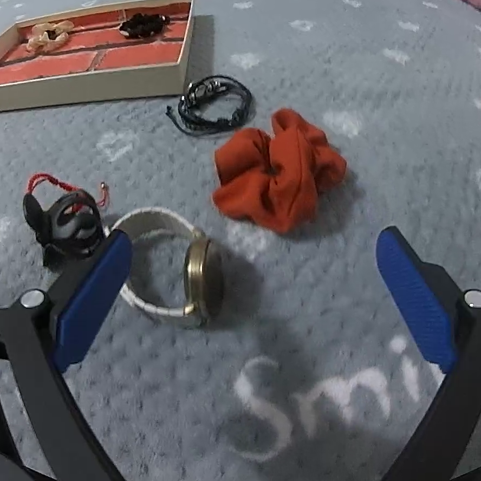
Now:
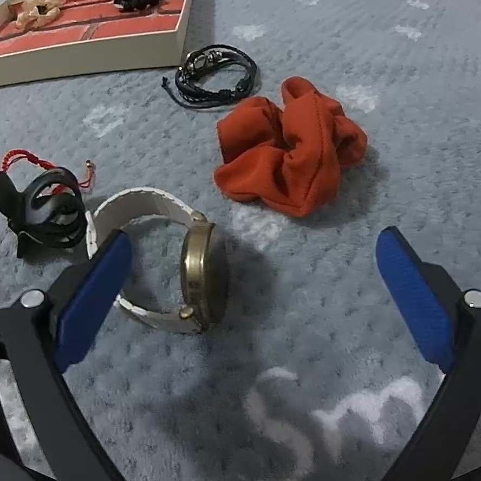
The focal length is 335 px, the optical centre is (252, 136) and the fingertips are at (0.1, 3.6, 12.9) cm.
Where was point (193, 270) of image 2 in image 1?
[194, 276]
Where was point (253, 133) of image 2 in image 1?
[245, 161]
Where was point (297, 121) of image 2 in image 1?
[281, 151]
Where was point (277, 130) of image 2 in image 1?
[265, 159]
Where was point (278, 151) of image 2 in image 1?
[265, 177]
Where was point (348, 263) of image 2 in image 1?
[324, 271]
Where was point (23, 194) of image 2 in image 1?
[48, 212]
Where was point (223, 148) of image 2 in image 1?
[220, 173]
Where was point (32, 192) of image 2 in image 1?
[57, 211]
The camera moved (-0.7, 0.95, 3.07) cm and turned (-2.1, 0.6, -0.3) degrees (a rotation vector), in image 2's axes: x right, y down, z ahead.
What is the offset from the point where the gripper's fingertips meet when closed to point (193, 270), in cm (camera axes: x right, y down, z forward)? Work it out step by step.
Same point in image 1: (194, 276)
Lens distortion: too large to triangulate
Depth by eye ~ 11.4 cm
Right of the camera ~ -2.1 cm
Down from the camera ~ 4.9 cm
Offset = (right, down, depth) - fingertips = (-2.1, 4.9, 11.4) - (0.1, 3.6, 12.9) = (-2.2, 1.3, -1.5) cm
Between the fingers? maybe
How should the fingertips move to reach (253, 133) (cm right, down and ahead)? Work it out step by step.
Same point in image 1: (245, 161)
Lens distortion: small
Without the rotation = (245, 161) rotated by (2.1, -0.6, 0.3) degrees = (241, 149)
Parallax in y = 149 - 133 = 16 px
Pixels from centre = 149 - 136 = 13 px
Depth = (focal length * move down - pixels from centre * move ahead) / parallax = (335 * 0.95 - 13 * 3.07) / 16 = (318.25 - 39.91) / 16 = 278.34 / 16 = 17.4 cm
Right of the camera = (x - centre x) * depth / focal length = (253 - 252) * 17.4 / 335 = 0.1 cm
Down from the camera = (y - centre y) * depth / focal length = (133 - 136) * 17.4 / 335 = -0.2 cm
Offset = (right, down, depth) - fingertips = (0.1, -0.2, 17.4) - (0.1, 3.6, 12.9) = (0.0, -3.8, 4.5) cm
Between the fingers? no
